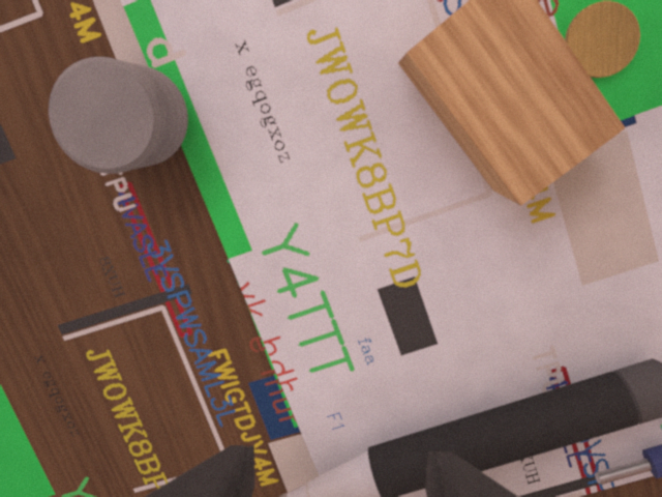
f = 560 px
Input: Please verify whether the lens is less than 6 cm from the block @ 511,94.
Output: nope
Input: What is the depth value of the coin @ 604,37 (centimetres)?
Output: 16.0 cm
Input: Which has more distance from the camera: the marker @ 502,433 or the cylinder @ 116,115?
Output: the marker
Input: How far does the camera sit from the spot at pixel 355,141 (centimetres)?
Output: 17.2 cm
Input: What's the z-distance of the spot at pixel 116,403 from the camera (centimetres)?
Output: 19.8 cm
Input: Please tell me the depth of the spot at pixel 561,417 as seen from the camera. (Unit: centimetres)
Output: 17.3 cm
